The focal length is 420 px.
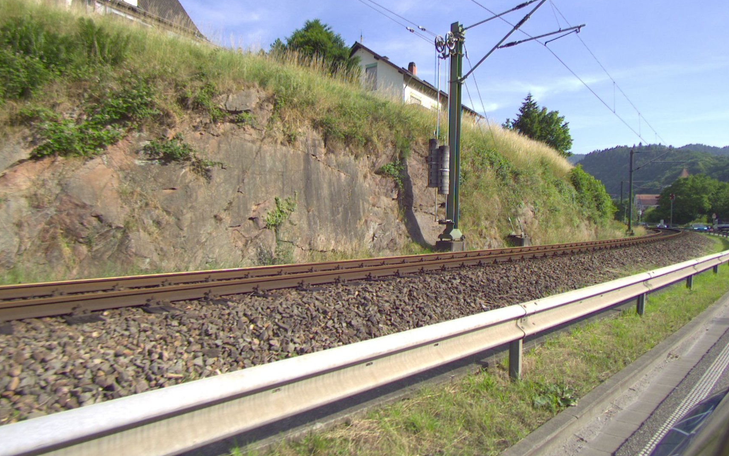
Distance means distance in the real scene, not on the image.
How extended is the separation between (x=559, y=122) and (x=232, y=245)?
49.8m

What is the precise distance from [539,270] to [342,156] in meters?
6.43

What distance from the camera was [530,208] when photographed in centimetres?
2081

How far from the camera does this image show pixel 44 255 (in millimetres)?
7034

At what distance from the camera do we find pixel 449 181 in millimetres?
14795

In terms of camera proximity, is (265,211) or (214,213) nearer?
(214,213)

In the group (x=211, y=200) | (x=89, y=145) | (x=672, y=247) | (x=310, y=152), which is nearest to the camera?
(x=89, y=145)

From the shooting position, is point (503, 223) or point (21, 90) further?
point (503, 223)

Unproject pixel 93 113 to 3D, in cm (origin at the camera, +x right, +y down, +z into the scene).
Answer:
(-517, -210, 778)

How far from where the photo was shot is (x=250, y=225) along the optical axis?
9893mm

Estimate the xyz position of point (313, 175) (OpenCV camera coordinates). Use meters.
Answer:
(-1.40, -1.37, 11.54)

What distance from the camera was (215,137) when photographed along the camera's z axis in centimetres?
938

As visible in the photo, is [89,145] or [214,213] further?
[214,213]

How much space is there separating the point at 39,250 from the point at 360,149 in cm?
865

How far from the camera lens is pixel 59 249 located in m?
7.18

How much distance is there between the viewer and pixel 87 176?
7.51m

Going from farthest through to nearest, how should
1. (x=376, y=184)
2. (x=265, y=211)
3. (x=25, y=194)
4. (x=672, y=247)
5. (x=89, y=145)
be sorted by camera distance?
1. (x=672, y=247)
2. (x=376, y=184)
3. (x=265, y=211)
4. (x=89, y=145)
5. (x=25, y=194)

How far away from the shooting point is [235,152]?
971 cm

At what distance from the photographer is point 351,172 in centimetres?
1275

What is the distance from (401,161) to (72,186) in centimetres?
1005

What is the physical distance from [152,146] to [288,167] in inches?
134

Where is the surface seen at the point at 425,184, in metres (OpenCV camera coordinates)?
(2.23, -1.53, 15.70)

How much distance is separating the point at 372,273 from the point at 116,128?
19.1ft
